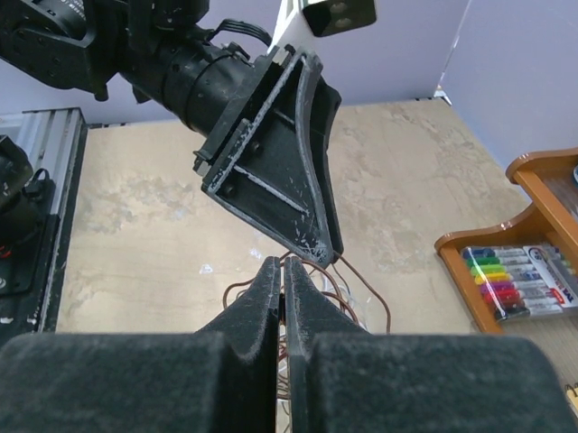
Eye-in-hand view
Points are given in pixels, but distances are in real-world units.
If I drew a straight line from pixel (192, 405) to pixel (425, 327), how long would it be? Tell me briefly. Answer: Approximately 49.5 centimetres.
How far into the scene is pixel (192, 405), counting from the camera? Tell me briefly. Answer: Somewhere near 3.0 centimetres.
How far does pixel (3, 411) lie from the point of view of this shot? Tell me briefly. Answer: I'd say 3.0 centimetres.
